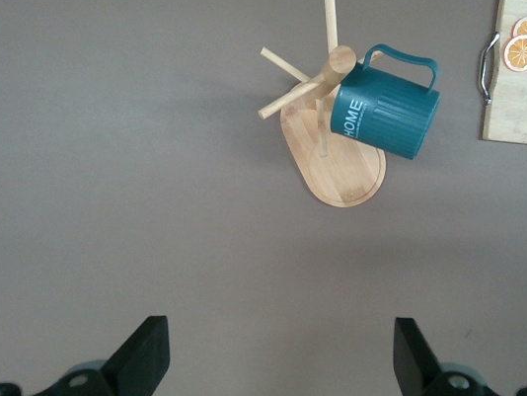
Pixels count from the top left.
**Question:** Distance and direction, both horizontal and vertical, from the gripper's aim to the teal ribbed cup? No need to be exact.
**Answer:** Right by 9 cm, up by 13 cm.

